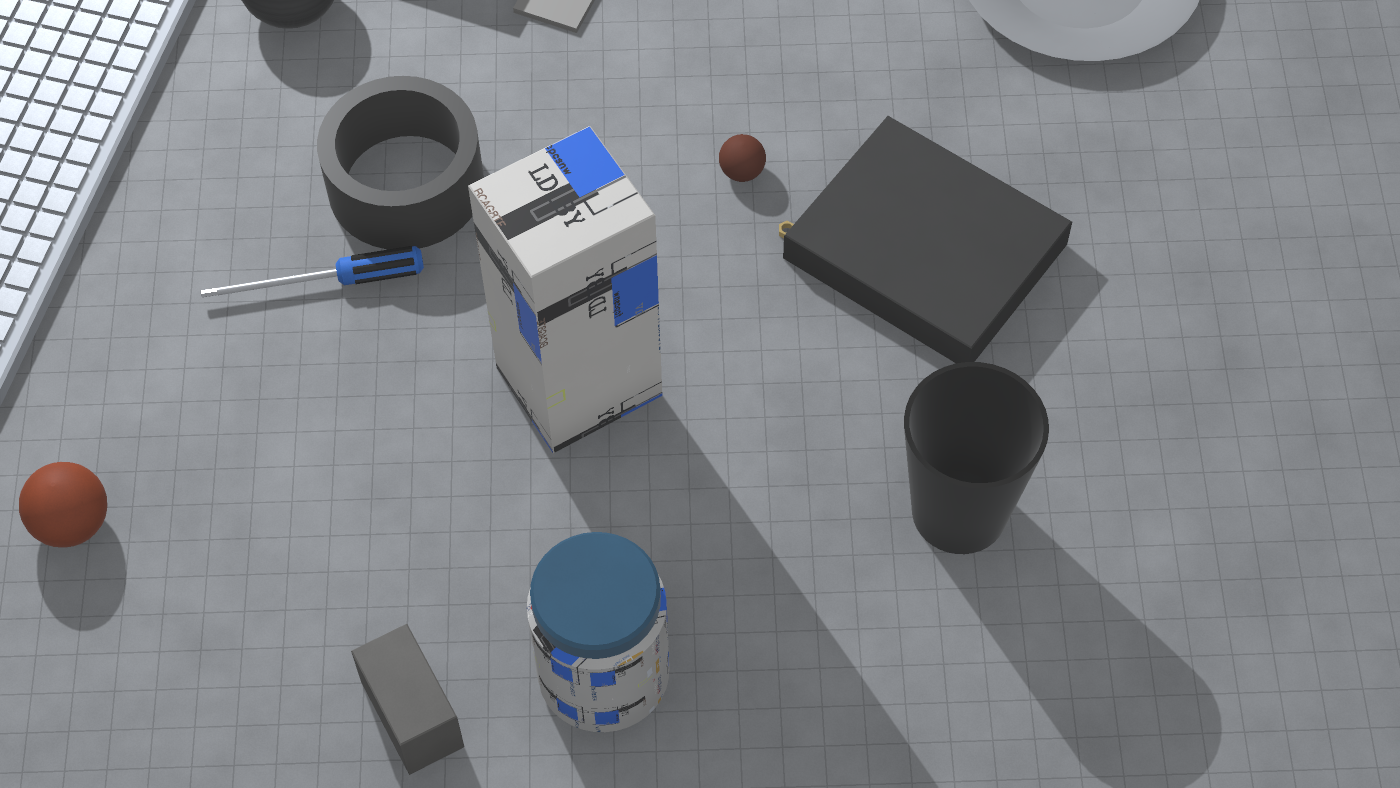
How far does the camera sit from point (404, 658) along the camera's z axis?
1.281 m

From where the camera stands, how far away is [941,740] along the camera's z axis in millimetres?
1303

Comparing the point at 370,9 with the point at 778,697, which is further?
the point at 370,9

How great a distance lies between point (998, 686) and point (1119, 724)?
0.069 m

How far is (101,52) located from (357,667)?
476 millimetres

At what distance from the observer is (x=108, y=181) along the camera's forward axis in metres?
1.490

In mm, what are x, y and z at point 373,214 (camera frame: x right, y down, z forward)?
(-197, -108, 1435)

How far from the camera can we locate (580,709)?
50.25 inches

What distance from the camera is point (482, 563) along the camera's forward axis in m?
1.359

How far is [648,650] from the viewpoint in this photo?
48.64 inches

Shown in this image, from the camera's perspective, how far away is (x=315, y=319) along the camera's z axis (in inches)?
56.75

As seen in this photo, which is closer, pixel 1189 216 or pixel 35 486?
pixel 35 486

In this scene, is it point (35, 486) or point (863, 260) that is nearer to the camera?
point (35, 486)

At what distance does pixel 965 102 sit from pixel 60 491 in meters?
0.611

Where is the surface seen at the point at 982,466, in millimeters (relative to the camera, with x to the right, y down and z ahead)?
(163, 42, 1372)

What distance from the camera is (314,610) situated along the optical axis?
4.411ft

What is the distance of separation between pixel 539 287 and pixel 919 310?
27.4 centimetres
